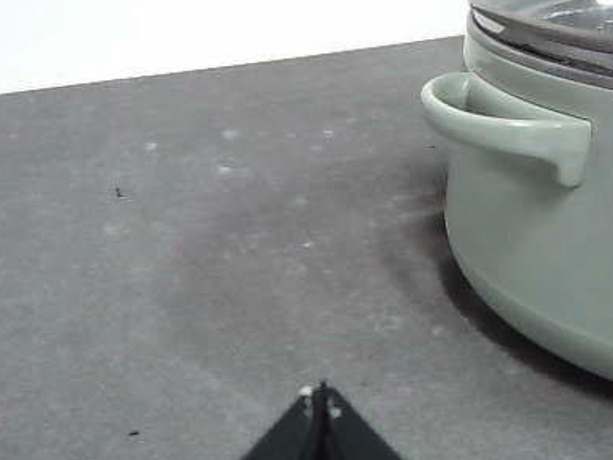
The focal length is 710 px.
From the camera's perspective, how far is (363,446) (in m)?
0.10

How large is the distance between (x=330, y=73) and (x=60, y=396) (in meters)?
0.48

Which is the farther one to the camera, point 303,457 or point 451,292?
point 451,292

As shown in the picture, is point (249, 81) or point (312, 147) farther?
point (249, 81)

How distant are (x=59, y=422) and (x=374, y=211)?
0.764 ft

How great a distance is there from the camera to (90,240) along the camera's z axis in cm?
44.2

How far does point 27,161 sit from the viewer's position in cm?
55.9

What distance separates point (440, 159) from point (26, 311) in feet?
0.98

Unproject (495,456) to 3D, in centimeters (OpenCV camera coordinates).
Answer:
(7.3, 8.8, 27.2)

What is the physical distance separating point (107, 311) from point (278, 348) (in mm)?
97

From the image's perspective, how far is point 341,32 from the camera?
77.9cm

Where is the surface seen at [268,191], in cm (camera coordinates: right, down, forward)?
(-2.6, -2.6, 49.1)

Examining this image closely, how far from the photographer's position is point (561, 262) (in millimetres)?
270

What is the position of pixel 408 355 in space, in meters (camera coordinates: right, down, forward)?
(0.048, 0.058, 0.328)

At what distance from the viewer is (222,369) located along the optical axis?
327 millimetres

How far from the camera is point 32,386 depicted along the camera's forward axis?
32.4 centimetres

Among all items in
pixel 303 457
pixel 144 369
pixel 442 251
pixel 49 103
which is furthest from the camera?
pixel 49 103

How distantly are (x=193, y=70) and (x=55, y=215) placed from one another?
32.2 cm

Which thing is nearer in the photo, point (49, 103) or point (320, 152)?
point (320, 152)

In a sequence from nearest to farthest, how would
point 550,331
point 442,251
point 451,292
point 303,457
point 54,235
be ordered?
point 303,457 → point 550,331 → point 451,292 → point 442,251 → point 54,235

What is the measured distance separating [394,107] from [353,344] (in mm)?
330

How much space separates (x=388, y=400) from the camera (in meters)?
0.30

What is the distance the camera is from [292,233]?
43.7 cm
